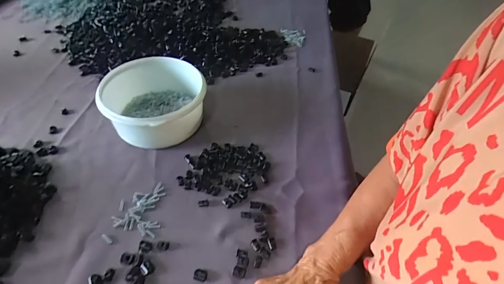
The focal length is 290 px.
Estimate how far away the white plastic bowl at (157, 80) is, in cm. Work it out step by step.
Opposite edges: (94, 96), (205, 96)
Real span ≈ 18.5 cm
Apparent span = 205 - 94 = 111 px
Depth = focal length * real span / apparent span = 290 * 18.5 / 111 = 48.3 cm
